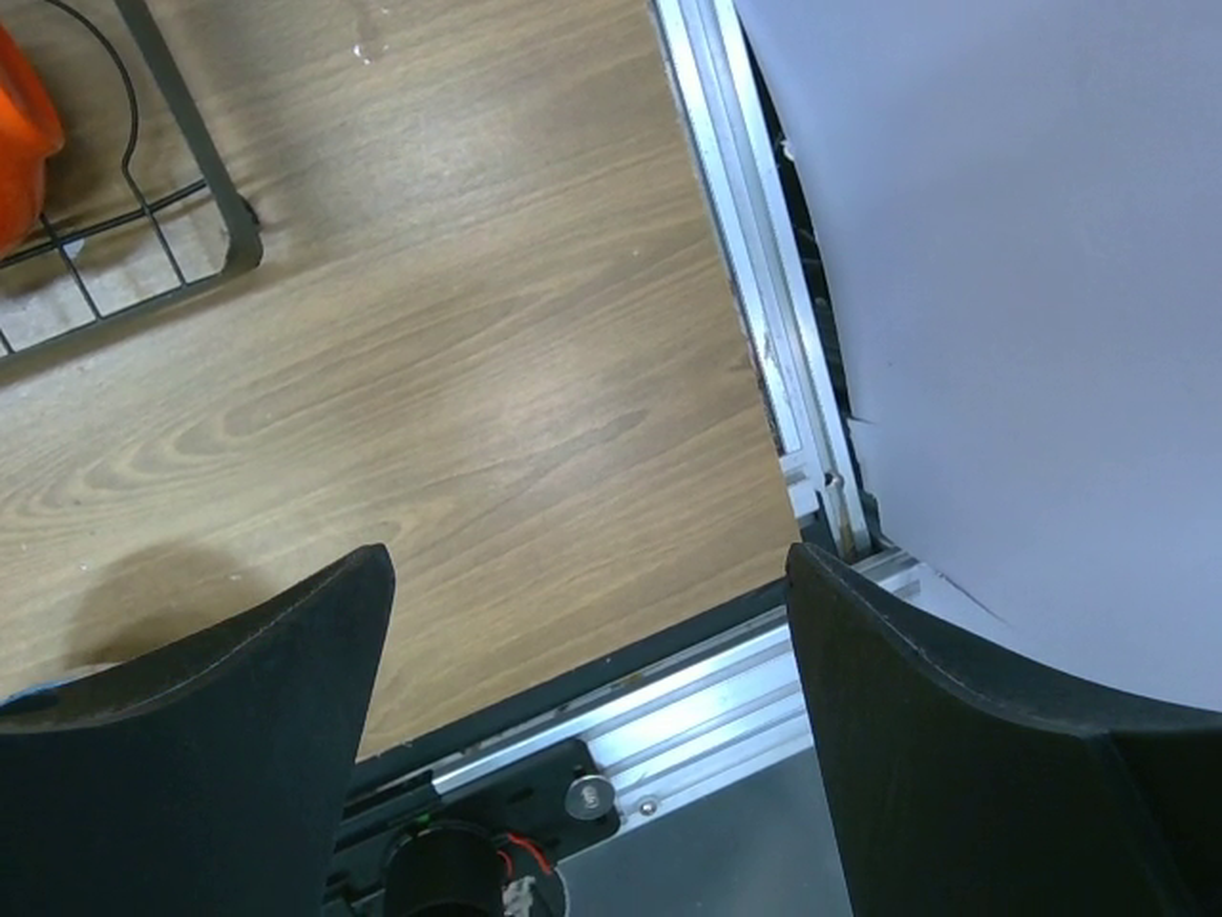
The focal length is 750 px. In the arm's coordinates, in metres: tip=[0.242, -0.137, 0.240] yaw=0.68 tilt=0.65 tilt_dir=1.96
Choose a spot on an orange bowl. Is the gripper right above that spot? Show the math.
Orange bowl: at (31, 132)
Going straight down, the gripper lands at: (501, 387)
Offset right in the image ≈ -0.153 m
Offset up in the image ≈ 0.100 m
Image right, in the arm's axes = (cos(yaw), sin(yaw)) = (cos(0.68), sin(0.68)) = (0.778, 0.629)
Image up, in the arm's axes = (-sin(yaw), cos(yaw)) = (-0.629, 0.778)
Move = offset right * image right + offset up * image up = -0.153 * (0.778, 0.629) + 0.100 * (-0.629, 0.778) = (-0.182, -0.018) m
Goal = tip + move = (0.242, -0.137) + (-0.182, -0.018) = (0.060, -0.155) m
Length of the move = sqrt((-0.182)^2 + (-0.018)^2) = 0.183 m
Lined up (within 0.02 m)? 0.183 >= 0.02, so no
